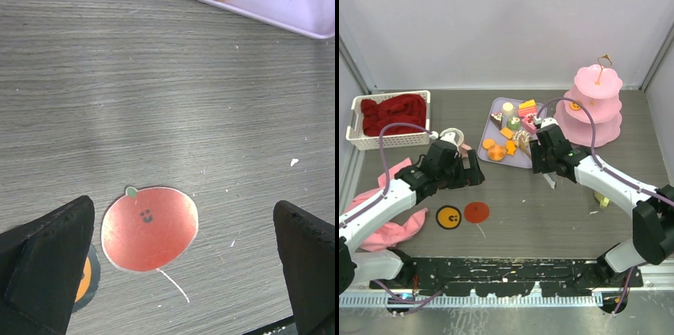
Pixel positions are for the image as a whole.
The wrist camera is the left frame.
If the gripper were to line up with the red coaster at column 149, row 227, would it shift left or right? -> left
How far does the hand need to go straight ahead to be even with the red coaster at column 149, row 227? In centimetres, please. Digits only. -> 5.1
